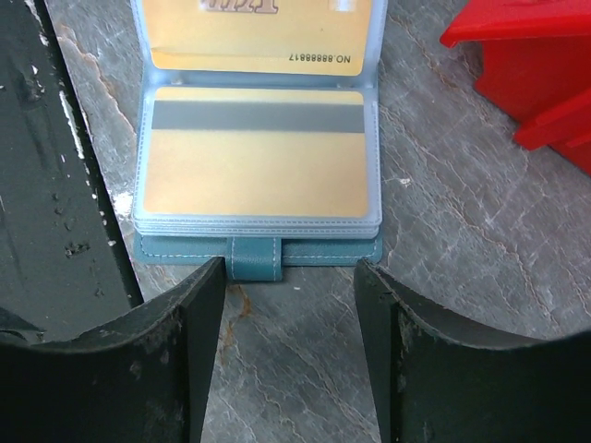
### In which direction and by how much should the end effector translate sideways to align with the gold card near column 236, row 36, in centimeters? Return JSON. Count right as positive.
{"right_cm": -1.9}

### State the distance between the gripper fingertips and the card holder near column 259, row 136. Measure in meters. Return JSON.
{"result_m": 0.053}

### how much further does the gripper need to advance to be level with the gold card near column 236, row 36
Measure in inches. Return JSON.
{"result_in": 2.4}

